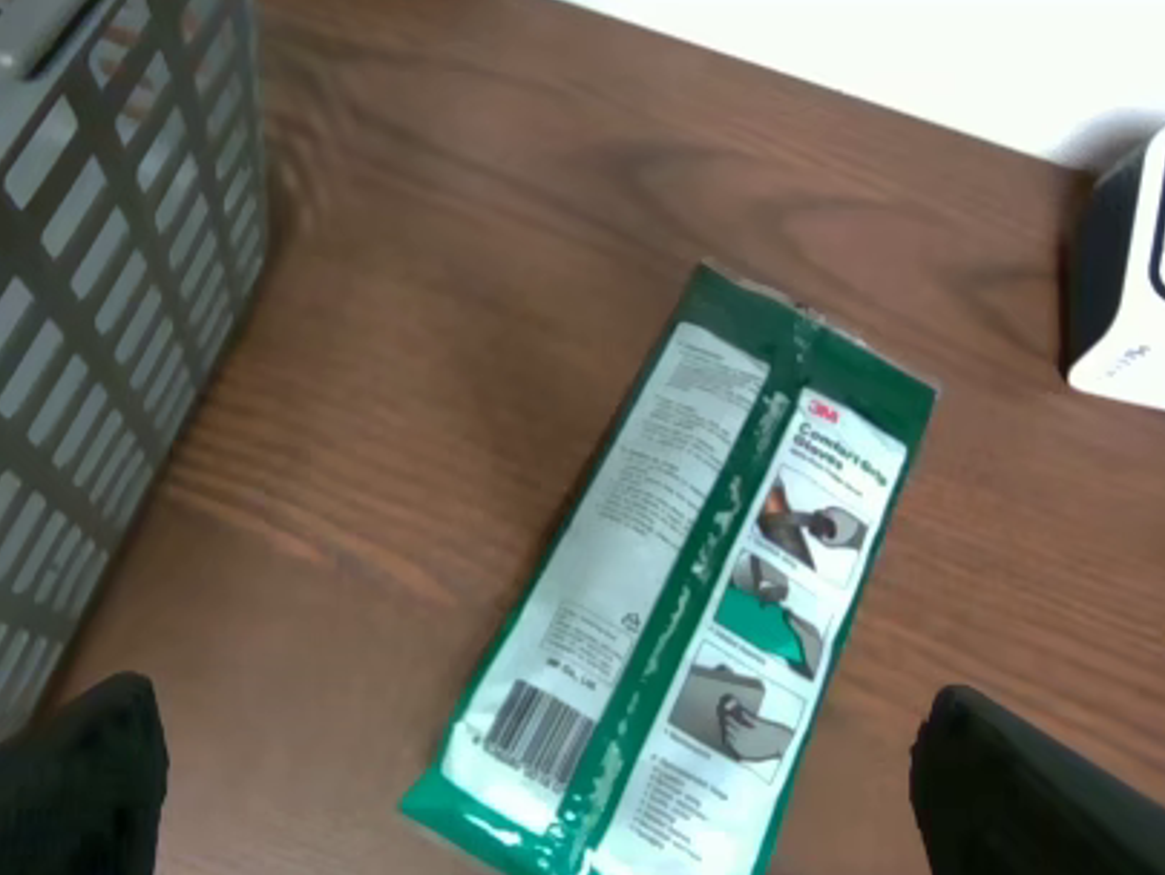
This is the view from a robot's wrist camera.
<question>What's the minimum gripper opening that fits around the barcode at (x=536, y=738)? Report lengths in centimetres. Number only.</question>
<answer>3.6</answer>
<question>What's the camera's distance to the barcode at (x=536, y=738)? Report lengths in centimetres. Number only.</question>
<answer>36.3</answer>
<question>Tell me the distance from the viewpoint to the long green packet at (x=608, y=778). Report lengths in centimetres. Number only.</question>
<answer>36.1</answer>
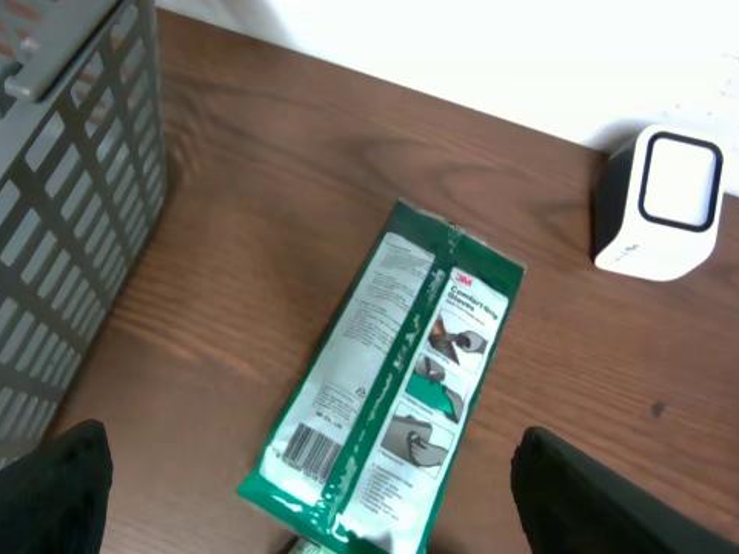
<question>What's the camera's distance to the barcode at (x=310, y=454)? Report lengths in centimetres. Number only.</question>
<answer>36.3</answer>
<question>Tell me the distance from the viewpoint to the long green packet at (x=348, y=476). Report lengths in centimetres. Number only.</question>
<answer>36.1</answer>
